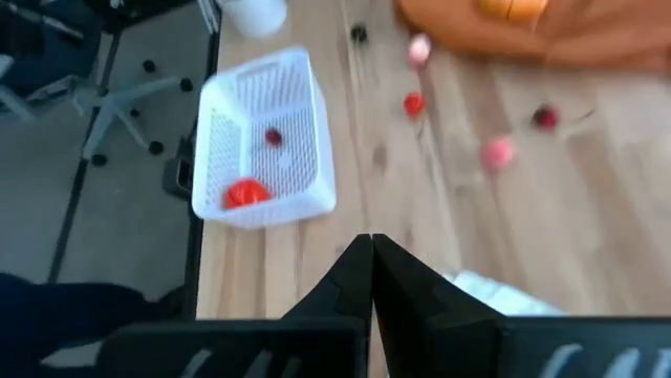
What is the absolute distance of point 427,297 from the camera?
0.065m

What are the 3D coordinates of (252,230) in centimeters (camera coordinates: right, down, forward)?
(-11.2, 5.1, 43.1)

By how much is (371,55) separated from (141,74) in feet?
7.118

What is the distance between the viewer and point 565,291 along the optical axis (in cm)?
30.7

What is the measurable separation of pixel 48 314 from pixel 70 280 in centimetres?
87.5

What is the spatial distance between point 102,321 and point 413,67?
3.969ft

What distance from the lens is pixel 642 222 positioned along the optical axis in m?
0.315

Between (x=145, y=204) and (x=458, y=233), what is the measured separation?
1733 mm

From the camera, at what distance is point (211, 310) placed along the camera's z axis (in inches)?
15.99

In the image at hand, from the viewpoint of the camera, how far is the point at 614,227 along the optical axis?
0.320m

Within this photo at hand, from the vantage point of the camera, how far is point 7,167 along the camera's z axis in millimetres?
2198

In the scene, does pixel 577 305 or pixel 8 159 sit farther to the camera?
pixel 8 159

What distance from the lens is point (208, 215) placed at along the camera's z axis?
354 mm

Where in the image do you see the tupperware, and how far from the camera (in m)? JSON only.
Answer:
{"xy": [267, 142], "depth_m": 0.473}

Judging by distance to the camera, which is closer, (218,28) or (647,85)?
(647,85)

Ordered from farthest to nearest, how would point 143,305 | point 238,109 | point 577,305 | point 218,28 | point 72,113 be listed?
point 72,113 → point 143,305 → point 218,28 → point 238,109 → point 577,305

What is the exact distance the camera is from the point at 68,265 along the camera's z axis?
5.565 feet

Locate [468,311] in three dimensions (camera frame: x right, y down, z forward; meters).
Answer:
(0.023, 0.021, 0.060)
